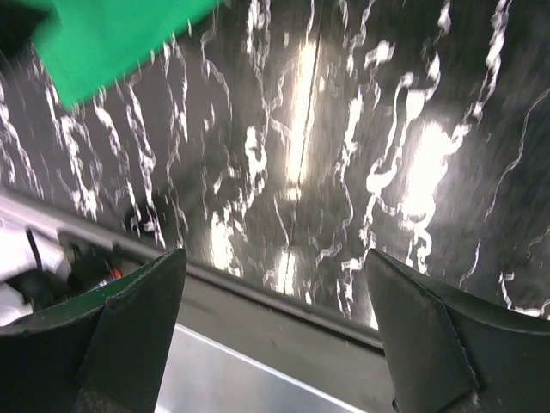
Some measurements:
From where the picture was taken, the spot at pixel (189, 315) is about 54 cm away.
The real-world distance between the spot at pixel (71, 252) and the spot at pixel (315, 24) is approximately 56 cm.
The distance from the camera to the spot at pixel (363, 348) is 42 cm.
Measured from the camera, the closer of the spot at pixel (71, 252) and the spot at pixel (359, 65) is the spot at pixel (359, 65).
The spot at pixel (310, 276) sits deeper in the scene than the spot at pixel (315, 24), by 13 cm.
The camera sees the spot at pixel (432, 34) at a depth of 24 cm.
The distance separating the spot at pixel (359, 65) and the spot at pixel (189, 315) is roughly 45 cm.
